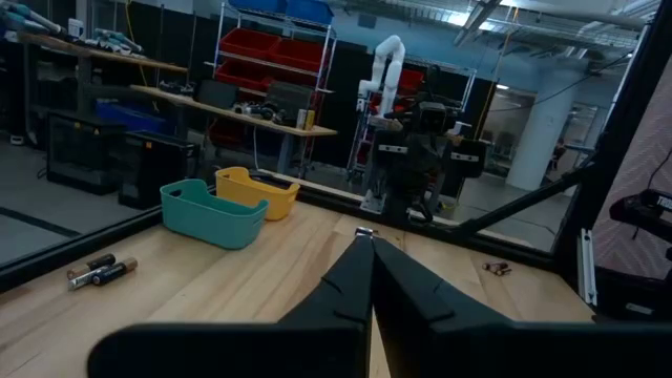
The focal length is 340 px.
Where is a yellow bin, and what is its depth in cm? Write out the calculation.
Pixel: (244, 190)
Endpoints: (216, 181), (292, 205)
Size in the image = sqrt((292 - 216)^2 + (205 - 181)^2) = 80 px
Actual size: about 14.9 cm
Depth = focal length * actual size / size in the image = 340 * 14.9 / 80 = 63.3 cm
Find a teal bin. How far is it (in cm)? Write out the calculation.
Pixel: (202, 215)
Endpoints: (162, 198), (259, 228)
Size in the image = sqrt((259 - 162)^2 + (228 - 198)^2) = 102 px
Actual size: about 14.9 cm
Depth = focal length * actual size / size in the image = 340 * 14.9 / 102 = 49.7 cm
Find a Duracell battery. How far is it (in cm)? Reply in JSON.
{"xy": [127, 266], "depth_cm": 39.5}
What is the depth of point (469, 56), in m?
3.743
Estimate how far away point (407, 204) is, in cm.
74.9
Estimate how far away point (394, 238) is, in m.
0.697
